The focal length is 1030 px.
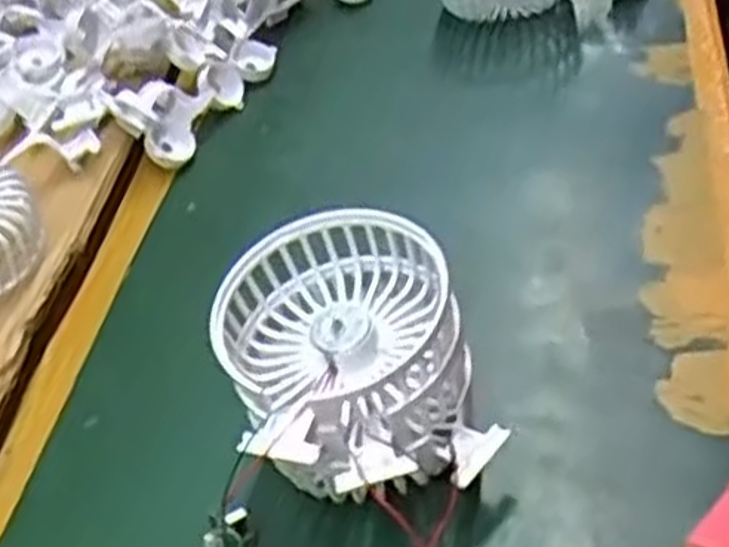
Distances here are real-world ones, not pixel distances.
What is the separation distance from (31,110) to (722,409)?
1.395 ft

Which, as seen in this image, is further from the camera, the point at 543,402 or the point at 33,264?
the point at 33,264

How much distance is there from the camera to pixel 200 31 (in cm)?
70.4

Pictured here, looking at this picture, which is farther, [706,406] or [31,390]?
[31,390]

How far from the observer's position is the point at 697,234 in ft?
1.59

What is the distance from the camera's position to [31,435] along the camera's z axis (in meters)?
0.46

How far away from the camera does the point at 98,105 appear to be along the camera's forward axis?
592 mm

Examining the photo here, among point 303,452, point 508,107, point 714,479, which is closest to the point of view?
point 303,452

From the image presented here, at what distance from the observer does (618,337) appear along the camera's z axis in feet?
1.47

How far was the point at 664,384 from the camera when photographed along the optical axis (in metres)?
0.42

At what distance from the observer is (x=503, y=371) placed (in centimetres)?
43.6

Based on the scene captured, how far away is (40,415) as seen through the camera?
467 millimetres

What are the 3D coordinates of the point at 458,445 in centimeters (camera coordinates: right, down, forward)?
(3.5, 6.4, 38.7)

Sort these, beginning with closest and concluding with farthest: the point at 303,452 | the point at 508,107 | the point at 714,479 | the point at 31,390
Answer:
the point at 303,452 → the point at 714,479 → the point at 31,390 → the point at 508,107

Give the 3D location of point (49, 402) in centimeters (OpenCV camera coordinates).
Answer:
(-14.5, 6.0, 47.3)

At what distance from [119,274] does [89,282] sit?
0.051 ft

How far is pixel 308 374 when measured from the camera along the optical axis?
0.39m

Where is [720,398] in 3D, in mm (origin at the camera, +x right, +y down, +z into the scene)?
(139, 49, 406)

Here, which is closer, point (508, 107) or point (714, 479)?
point (714, 479)

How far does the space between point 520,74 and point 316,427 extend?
0.33 m

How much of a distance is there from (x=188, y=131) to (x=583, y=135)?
0.786 feet

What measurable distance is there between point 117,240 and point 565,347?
0.822 feet

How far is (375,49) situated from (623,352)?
34.8cm
